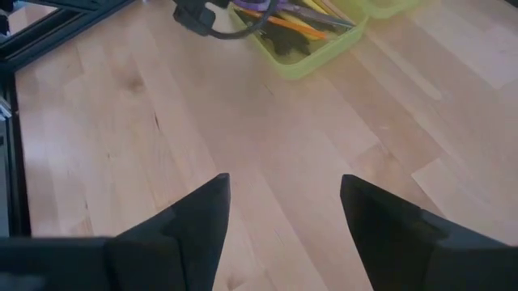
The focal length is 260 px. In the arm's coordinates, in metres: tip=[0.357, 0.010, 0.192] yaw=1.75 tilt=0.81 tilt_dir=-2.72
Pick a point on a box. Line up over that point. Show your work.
Box: pixel (307, 40)
Going straight down, the gripper lands at: (313, 234)
Gap right in the image ~ 0.015 m, after correcting for the viewing angle (in raw pixels, the point is left of the landing spot)
Gap up in the image ~ 0.266 m
Image right, in the arm's axes = (cos(yaw), sin(yaw)) = (cos(1.75), sin(1.75)) = (-0.178, 0.984)
Image up, in the arm's axes = (-sin(yaw), cos(yaw)) = (-0.984, -0.178)
Move = gap right * image right + gap up * image up = 0.015 * (-0.178, 0.984) + 0.266 * (-0.984, -0.178) = (-0.264, -0.033) m
Goal = tip + move = (0.357, 0.010) + (-0.264, -0.033) = (0.093, -0.023) m
Length of the move = sqrt((-0.264)**2 + (-0.033)**2) = 0.266 m
Lined up before the move (within 0.02 m)? 0.266 >= 0.02, so no
